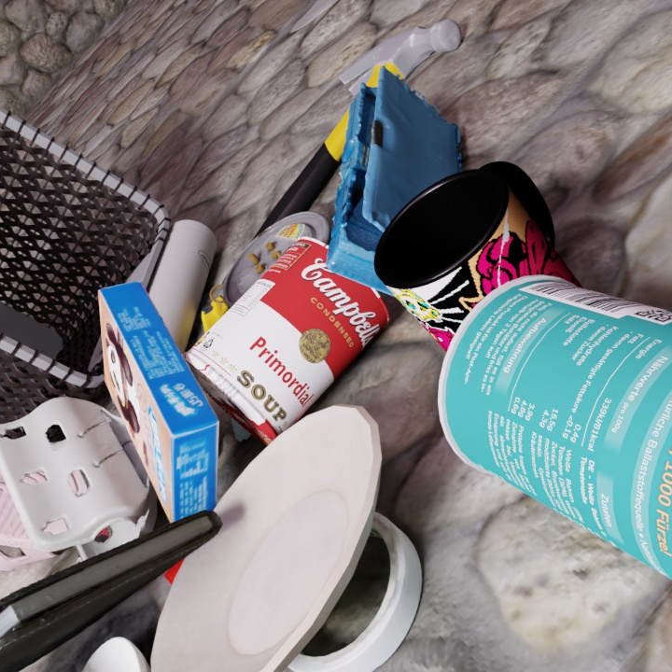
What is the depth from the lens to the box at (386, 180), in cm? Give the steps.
Edge pixels: (426, 101), (330, 270)
Real size across the view ≈ 13.7 cm
Apparent size = √((426 − 330)² + (270 − 101)²) = 194 px
Focal length ≈ 860 px
Depth = focal length × real size / apparent size = 860 × 13.7 / 194 = 60.7 cm
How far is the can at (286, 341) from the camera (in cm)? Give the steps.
Edge pixels: (365, 285), (234, 421)
Real size across the view ≈ 12.8 cm
Apparent size = √((365 − 234)² + (421 − 285)²) = 189 px
Depth = focal length × real size / apparent size = 860 × 12.8 / 189 = 58.2 cm
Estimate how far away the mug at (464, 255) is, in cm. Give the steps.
Edge pixels: (384, 284), (546, 202)
Real size across the view ≈ 10.2 cm
Apparent size = √((546 − 384)² + (284 − 202)²) = 182 px
Depth = focal length × real size / apparent size = 860 × 10.2 / 182 = 48.2 cm
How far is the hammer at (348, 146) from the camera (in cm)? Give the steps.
Edge pixels: (457, 23), (329, 265)
Real size across the view ≈ 26.1 cm
Apparent size = √((457 − 329)² + (265 − 23)²) = 274 px
Depth = focal length × real size / apparent size = 860 × 26.1 / 274 = 81.9 cm
